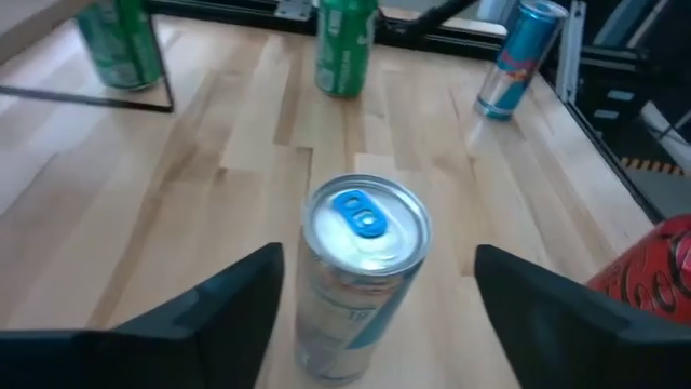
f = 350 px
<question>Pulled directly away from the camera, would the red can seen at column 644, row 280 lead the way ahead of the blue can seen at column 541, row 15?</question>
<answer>no</answer>
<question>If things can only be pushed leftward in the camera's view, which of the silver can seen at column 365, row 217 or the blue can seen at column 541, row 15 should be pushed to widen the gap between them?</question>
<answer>the silver can</answer>
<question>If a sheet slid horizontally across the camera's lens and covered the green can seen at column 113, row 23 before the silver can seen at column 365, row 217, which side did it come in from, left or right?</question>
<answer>left</answer>
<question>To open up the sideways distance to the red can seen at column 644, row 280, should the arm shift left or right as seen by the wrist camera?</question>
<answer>left</answer>
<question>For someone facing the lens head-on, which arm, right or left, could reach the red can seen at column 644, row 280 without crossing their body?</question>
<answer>left</answer>
